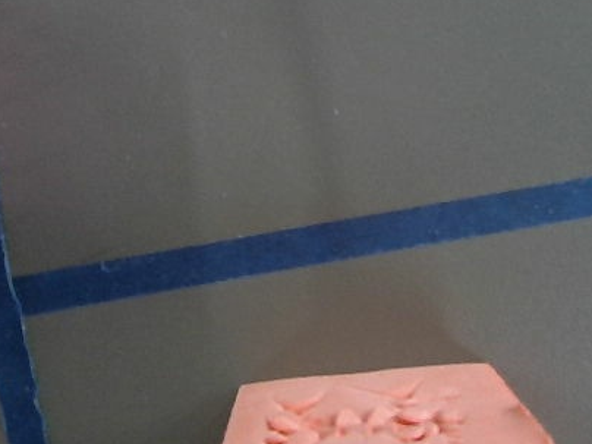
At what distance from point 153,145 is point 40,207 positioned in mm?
31

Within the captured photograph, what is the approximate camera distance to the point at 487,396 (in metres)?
0.15

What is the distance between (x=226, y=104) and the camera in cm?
16.4

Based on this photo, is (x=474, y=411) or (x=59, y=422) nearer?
(x=474, y=411)

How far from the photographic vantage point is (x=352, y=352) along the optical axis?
0.17m

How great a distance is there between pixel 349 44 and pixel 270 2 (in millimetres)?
21

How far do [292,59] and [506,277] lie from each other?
76 millimetres

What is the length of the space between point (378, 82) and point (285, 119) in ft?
0.08

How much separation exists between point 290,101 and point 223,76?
0.056ft

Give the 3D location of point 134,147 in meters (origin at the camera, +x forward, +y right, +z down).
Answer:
(0.166, -0.039, -0.018)

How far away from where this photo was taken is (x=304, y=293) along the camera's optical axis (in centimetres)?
16.9

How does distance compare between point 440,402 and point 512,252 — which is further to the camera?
point 512,252

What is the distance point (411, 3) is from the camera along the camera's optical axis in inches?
6.33

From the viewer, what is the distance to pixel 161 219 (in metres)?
0.17

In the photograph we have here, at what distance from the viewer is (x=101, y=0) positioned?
16.2 cm

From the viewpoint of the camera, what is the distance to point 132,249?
168 mm

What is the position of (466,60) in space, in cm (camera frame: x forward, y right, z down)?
(16.2, 4.2, -3.9)

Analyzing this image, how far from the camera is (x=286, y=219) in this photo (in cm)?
16.7

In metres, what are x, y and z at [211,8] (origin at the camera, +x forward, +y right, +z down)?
(0.162, -0.020, -0.051)
